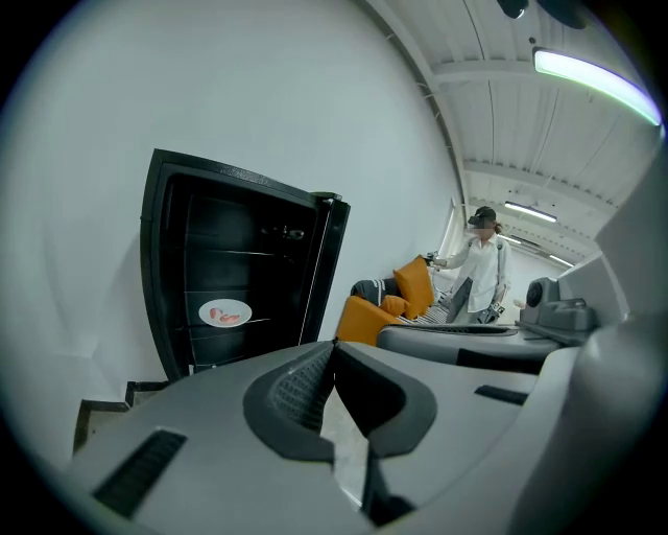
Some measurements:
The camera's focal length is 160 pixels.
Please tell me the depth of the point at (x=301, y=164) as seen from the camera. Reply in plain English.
In this image, the depth of the point at (x=301, y=164) is roughly 636 mm.
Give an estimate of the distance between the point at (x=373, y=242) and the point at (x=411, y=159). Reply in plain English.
As the crow flies, the point at (x=373, y=242) to the point at (x=411, y=159) is 905 mm.
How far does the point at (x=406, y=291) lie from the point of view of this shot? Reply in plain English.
The depth of the point at (x=406, y=291) is 1281 mm.
